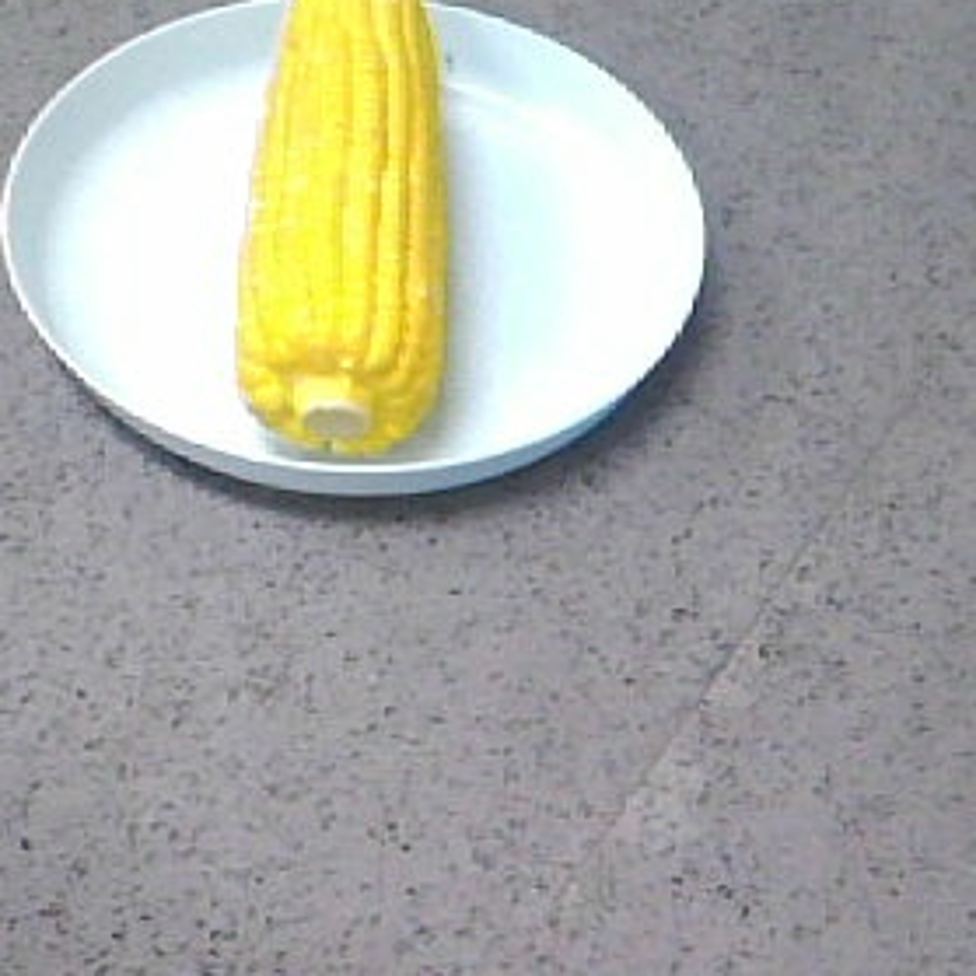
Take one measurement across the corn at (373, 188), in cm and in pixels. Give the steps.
Real size ≈ 4.8 cm
Edge pixels: (253, 188), (446, 188)
Size in the image = 446 - 253 = 193 px
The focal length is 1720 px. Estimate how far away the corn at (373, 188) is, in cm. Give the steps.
Depth = focal length × real size / size in the image = 1720 × 4.8 / 193 = 42.8 cm
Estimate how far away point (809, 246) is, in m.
0.490
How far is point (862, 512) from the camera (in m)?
0.436
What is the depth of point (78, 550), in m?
0.412
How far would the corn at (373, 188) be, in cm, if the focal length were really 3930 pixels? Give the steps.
Depth = focal length × real size / size in the image = 3930 × 4.8 / 193 = 97.7 cm
